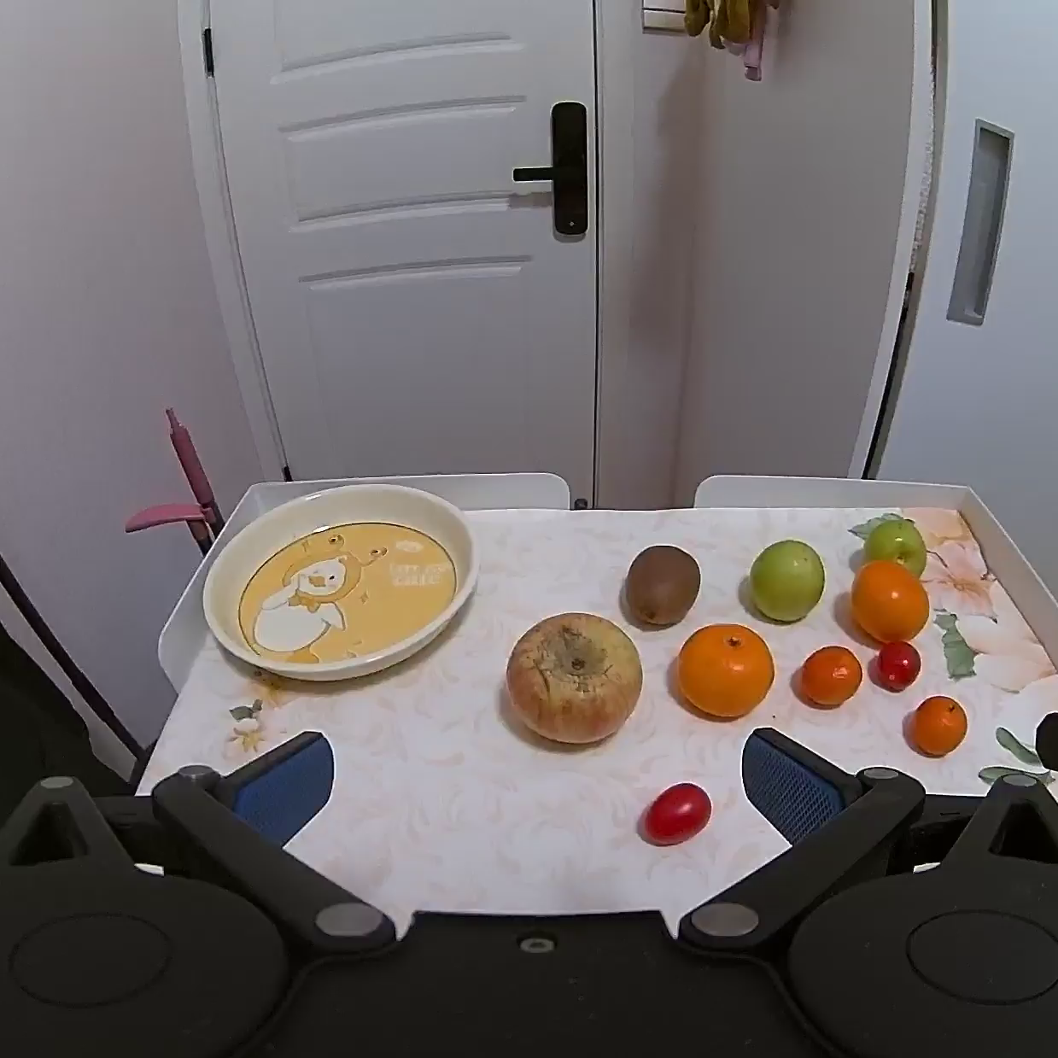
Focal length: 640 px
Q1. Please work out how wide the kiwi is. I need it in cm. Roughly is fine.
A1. 5 centimeters

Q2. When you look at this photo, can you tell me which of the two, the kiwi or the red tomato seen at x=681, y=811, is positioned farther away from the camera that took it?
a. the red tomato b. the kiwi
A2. b

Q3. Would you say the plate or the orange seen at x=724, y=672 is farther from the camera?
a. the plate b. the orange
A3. a

